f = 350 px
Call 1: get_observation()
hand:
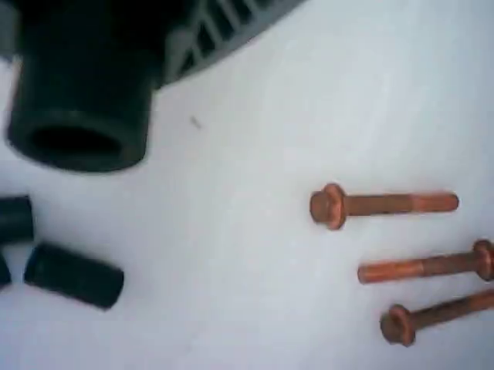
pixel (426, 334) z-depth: 22.6 centimeters
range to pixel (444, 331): 22.6 centimeters
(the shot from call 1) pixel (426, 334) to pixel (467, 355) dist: 2.7 centimeters
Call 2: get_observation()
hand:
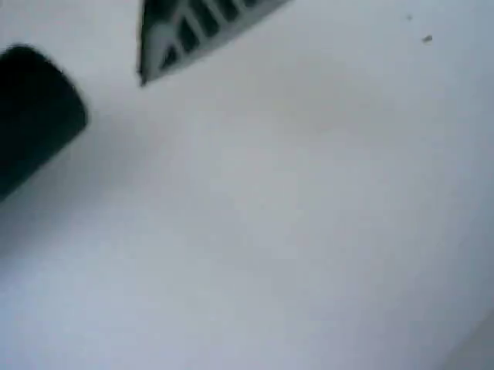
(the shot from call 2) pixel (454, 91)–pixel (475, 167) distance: 3.3 centimeters
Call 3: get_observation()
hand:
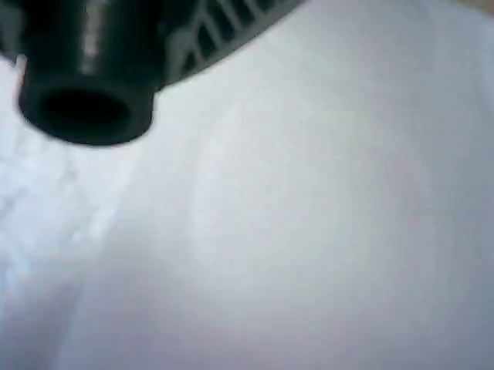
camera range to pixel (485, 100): 15.1 centimeters
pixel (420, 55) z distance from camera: 14.3 centimeters
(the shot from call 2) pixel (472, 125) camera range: 13.5 centimeters
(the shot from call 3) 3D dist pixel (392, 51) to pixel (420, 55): 1.1 centimeters
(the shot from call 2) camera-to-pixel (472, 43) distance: 12.4 centimeters
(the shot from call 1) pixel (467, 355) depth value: 22.0 centimeters
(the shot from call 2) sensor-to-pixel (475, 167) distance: 14.2 centimeters
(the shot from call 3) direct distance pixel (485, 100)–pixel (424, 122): 2.6 centimeters
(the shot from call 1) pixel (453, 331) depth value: 22.5 centimeters
